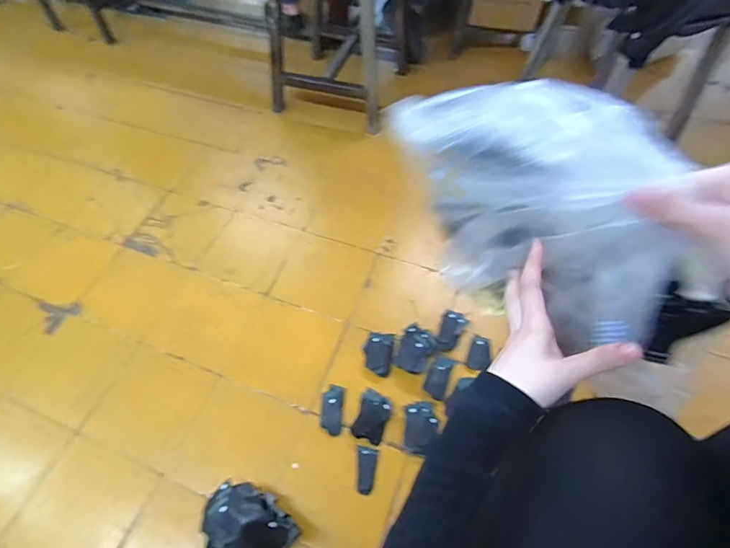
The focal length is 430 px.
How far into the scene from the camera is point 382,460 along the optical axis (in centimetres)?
75.8

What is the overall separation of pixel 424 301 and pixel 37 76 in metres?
1.433

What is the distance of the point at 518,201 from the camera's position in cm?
38.5

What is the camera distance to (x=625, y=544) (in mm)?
324

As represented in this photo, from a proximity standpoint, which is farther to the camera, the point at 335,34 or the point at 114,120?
the point at 335,34

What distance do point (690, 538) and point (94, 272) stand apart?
3.541 ft

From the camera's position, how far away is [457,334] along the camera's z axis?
2.852ft

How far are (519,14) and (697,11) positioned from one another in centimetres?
59.8

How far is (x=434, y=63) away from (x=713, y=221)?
1.321 m

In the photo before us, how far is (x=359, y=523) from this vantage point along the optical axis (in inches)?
27.84

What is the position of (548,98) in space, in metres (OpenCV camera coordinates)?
(0.144, -0.140, 0.348)

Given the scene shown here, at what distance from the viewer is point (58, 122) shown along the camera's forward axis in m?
1.202

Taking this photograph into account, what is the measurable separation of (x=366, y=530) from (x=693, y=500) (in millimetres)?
516

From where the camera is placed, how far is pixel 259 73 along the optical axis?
1551 millimetres

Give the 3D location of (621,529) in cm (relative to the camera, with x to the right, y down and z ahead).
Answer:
(18.8, 18.9, 32.7)

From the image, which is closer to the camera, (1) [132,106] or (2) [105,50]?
(1) [132,106]

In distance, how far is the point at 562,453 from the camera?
35.5cm

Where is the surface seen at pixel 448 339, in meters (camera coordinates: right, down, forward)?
(0.166, 0.132, 0.876)

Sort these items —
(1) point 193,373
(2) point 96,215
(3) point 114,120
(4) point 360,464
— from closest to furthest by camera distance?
1. (4) point 360,464
2. (1) point 193,373
3. (2) point 96,215
4. (3) point 114,120

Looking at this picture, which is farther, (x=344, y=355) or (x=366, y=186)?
(x=366, y=186)

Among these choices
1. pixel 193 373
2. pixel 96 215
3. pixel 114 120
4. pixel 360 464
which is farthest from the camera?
pixel 114 120

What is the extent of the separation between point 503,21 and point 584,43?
0.259 m

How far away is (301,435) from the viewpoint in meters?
0.772
